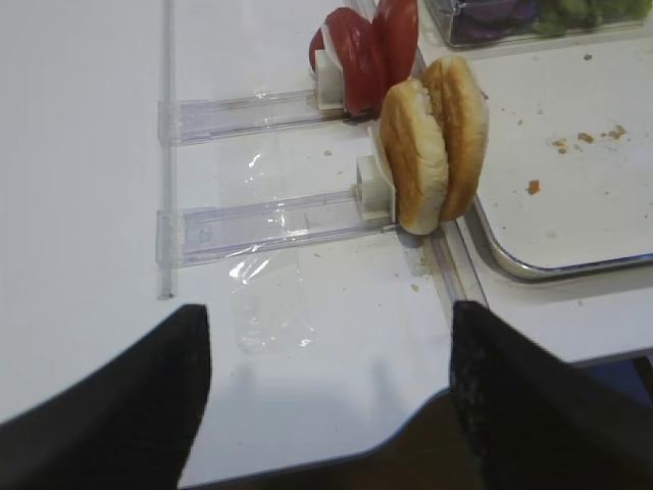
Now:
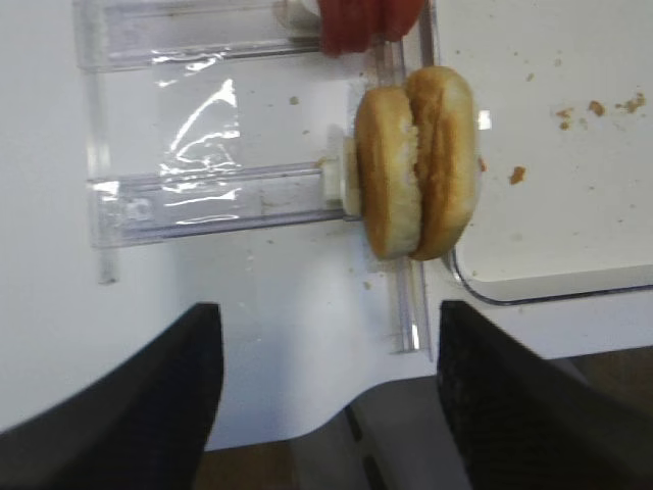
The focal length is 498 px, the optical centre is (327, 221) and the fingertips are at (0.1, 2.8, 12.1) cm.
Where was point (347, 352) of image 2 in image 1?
[403, 354]
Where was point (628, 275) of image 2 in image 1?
out of view
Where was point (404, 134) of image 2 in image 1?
[417, 89]
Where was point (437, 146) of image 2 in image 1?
[445, 95]
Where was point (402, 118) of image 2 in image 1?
[414, 83]
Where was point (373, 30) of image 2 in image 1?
[384, 82]
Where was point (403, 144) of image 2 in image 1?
[418, 94]
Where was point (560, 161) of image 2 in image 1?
[568, 175]
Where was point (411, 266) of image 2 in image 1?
[456, 268]
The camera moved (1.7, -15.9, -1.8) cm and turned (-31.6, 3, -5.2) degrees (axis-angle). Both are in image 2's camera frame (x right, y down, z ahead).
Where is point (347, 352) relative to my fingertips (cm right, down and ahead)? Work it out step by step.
Same point in image 1: (403, 354)
Lens distortion: small
With the camera's turn undone = (403, 354) rotated by (31.6, -3, 5.2) degrees = (377, 78)
Shift in y = 78 - 352 = -274 px
Pixels from centre = 78 - 221 = -143 px
Depth = (focal length * move down - pixels from centre * move ahead) / shift = (498 * (-15.9) - (-143) * (-1.8)) / (-274) = (-7918.2 - 257.4) / (-274) = -8175.6 / (-274) = 29.8 cm
Right of the camera = (x - centre x) * depth / focal length = (347 - 327) * 29.8 / 498 = 1.2 cm
Down from the camera = (y - centre y) * depth / focal length = (352 - 221) * 29.8 / 498 = 7.8 cm
Offset = (right, down, depth) - fingertips = (1.2, 7.8, 29.8) - (0.1, 2.8, 12.1) = (1.1, 5.0, 17.7) cm
Would the fingertips close on that exact spot? no
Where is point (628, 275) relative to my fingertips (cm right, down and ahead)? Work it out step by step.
Same point in image 1: out of view, so can't triangulate
Estimated depth ~ 30.1 cm
Right of the camera ~ 17.9 cm
Down from the camera ~ 3.2 cm
Offset = (right, down, depth) - fingertips = (17.9, 3.2, 30.1) - (0.1, 2.8, 12.1) = (17.8, 0.4, 18.0) cm
Would the fingertips close on that exact spot? no
